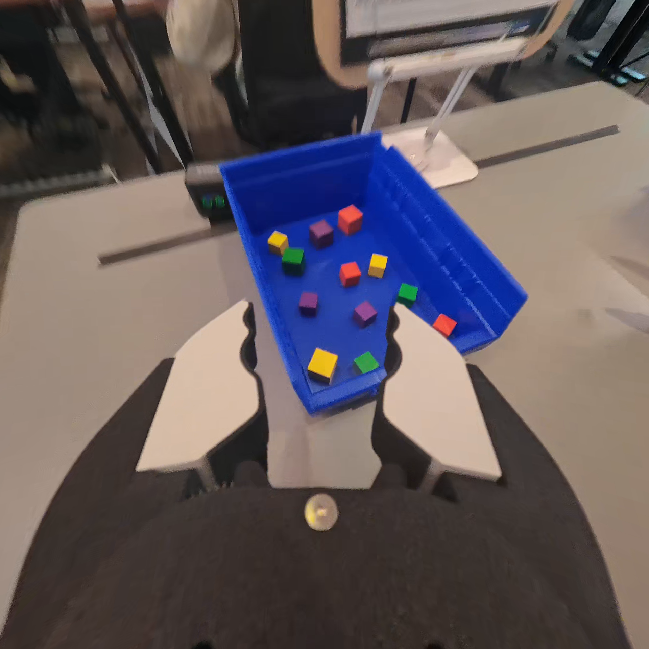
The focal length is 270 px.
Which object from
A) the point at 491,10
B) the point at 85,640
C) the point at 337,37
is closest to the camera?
the point at 85,640

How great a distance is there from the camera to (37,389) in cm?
29.5

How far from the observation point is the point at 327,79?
1002mm

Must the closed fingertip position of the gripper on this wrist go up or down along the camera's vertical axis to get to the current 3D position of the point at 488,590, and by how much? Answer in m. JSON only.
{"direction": "down", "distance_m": 0.050}

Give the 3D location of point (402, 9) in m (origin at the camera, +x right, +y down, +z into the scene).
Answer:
(0.082, -0.330, 0.285)

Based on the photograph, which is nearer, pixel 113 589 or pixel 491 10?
pixel 113 589

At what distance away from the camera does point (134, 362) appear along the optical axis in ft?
1.019

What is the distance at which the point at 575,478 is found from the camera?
0.260 m

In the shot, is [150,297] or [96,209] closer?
[150,297]

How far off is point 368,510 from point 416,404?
1.29 inches

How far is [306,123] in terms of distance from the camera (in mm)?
1104

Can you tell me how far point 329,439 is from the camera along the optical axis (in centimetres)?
27.4

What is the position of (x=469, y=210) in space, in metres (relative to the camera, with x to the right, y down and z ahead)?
(0.230, -0.182, 0.433)

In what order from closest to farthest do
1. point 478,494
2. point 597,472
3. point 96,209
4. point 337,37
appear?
point 478,494
point 597,472
point 337,37
point 96,209

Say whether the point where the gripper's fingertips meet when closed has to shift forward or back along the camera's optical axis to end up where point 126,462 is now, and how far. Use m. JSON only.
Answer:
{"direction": "back", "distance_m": 0.084}

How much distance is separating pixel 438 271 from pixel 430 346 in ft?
0.834

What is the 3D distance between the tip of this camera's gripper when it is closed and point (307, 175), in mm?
289

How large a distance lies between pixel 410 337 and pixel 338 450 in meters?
0.207

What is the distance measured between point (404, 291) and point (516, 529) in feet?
0.982

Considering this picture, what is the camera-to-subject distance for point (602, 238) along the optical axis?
1.332 ft

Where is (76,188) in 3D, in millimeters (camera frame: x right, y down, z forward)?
(-1454, -799, 1594)

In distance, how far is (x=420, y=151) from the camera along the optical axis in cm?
49.2

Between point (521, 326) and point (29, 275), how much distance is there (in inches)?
25.40

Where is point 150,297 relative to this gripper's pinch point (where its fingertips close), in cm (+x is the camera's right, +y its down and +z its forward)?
(-22.5, -2.5, 20.9)

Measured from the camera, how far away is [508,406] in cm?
7.5

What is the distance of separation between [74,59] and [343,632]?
4011 millimetres

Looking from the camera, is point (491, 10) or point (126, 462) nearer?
point (126, 462)
